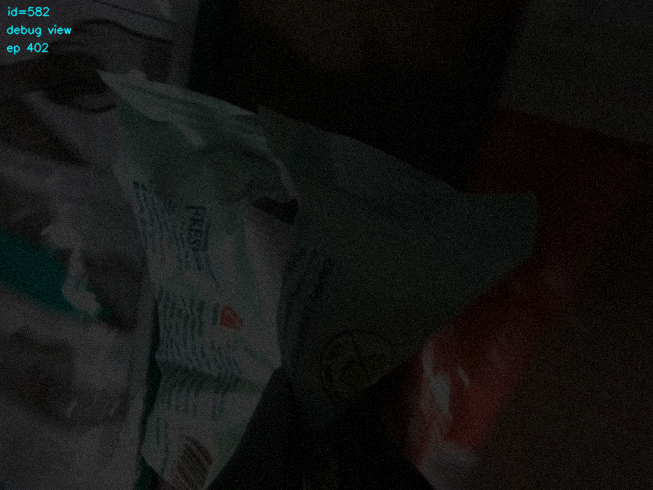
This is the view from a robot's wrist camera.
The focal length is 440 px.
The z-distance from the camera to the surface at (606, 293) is 10.7 cm.
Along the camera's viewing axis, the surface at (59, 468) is 15.9 cm out.
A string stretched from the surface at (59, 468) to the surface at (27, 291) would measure 7.7 cm.
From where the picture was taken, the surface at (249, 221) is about 8.6 cm away.
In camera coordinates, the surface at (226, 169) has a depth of 9.0 cm.
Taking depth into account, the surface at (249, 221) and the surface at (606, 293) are 8.5 cm apart.
